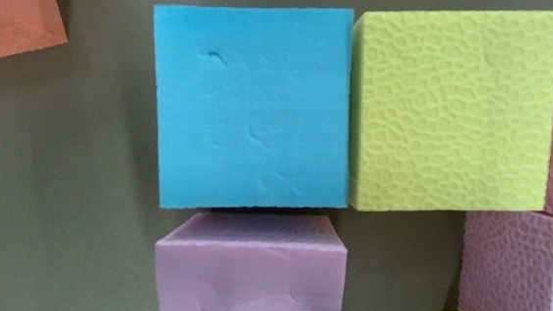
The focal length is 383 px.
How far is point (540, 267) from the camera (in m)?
0.131
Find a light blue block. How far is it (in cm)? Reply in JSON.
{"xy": [251, 103], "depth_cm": 11.2}
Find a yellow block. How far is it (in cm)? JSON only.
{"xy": [457, 109], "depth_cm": 11.2}
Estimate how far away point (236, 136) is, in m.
0.113
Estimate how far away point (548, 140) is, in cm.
11.4
